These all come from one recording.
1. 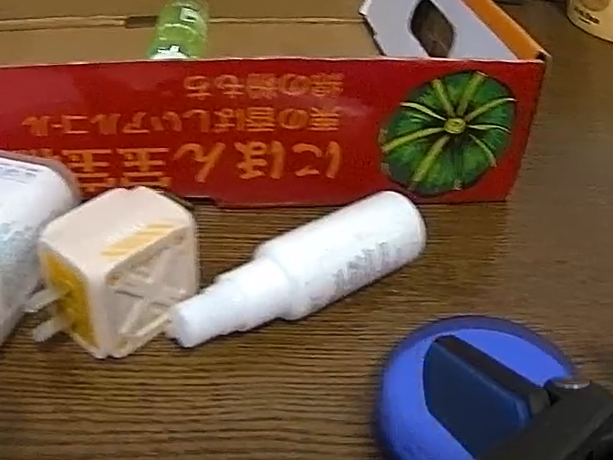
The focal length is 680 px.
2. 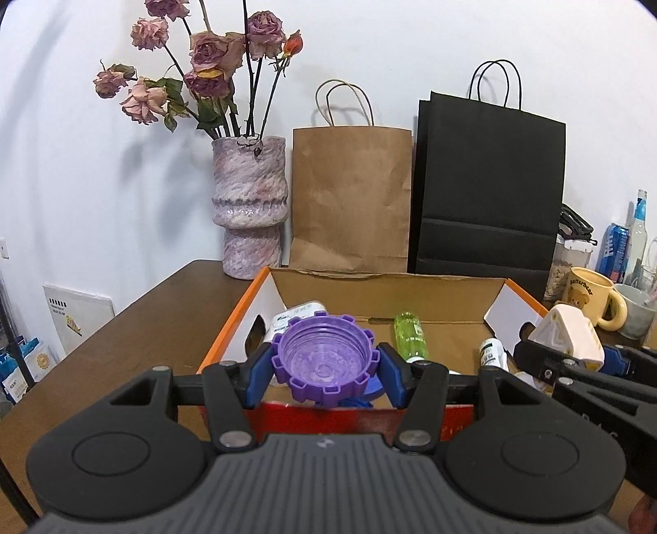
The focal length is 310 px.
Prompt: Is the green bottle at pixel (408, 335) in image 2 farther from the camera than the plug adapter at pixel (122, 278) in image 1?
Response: Yes

